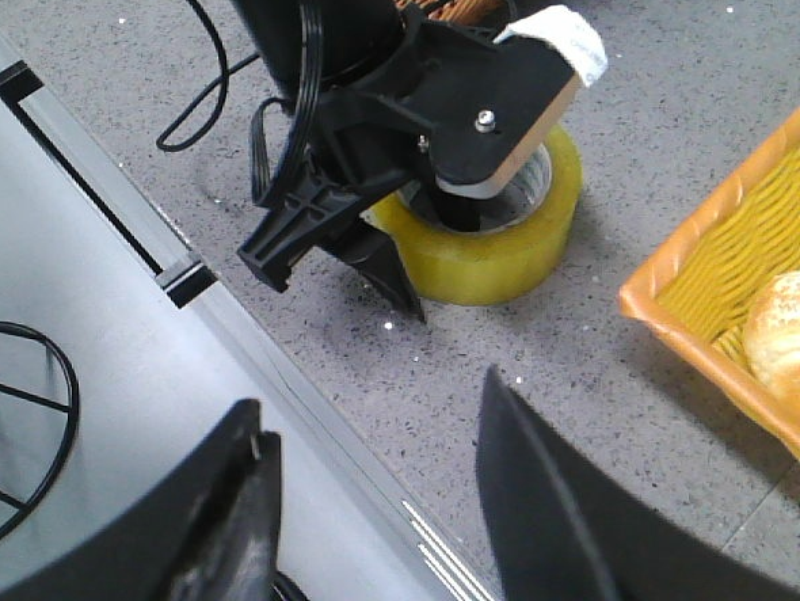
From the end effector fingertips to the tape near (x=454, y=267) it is 218 millimeters.
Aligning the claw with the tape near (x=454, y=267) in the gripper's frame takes 41 millimeters to the right and 48 millimeters down.
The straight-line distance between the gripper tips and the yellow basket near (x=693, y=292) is 224 millimeters.
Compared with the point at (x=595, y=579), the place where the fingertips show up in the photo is higher.
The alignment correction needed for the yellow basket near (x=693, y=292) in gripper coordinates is 139 millimeters to the right and 44 millimeters down.
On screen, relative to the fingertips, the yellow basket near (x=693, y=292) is higher.
